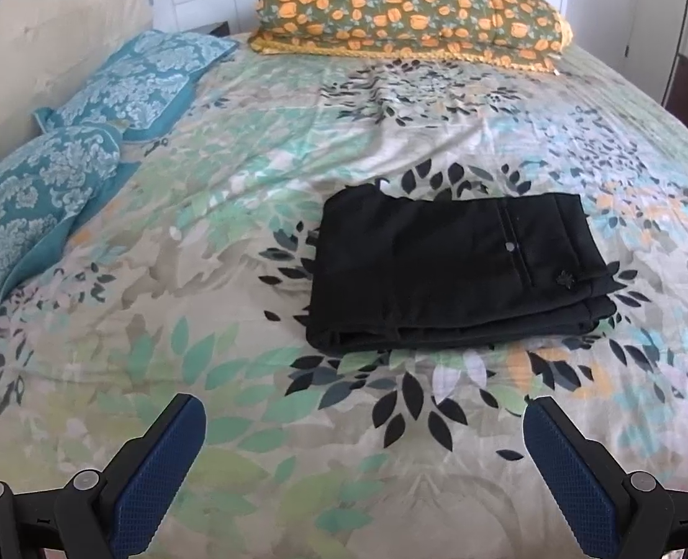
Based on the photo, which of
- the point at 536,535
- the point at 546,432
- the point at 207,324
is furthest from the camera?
the point at 207,324

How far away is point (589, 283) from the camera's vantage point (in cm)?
34.0

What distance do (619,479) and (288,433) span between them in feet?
0.98

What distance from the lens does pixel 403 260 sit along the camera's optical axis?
1.363ft

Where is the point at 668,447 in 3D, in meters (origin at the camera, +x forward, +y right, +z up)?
(0.244, 0.314, -0.162)

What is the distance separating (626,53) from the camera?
2095 mm

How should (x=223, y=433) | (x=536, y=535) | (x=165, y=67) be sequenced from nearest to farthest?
(x=536, y=535), (x=223, y=433), (x=165, y=67)

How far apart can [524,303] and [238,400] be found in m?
0.29

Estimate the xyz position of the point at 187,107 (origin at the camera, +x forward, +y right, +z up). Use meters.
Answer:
(0.891, -0.420, 0.459)

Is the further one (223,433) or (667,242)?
(667,242)

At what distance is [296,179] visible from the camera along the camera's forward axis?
23.67 inches

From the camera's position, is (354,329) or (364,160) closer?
(354,329)

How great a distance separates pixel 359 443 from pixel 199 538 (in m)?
0.17

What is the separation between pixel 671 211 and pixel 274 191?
2.259ft

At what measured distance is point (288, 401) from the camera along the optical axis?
34.4 cm

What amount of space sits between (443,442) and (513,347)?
12.6cm

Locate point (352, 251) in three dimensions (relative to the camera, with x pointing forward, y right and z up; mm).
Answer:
(437, 9, 32)

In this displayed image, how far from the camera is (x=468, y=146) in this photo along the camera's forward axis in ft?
2.06

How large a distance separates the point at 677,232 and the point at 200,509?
0.75 metres

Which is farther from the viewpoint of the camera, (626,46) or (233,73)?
(626,46)

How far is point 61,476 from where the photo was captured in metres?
0.28

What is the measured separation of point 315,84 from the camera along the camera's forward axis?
2.981 feet

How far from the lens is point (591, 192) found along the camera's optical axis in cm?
52.4
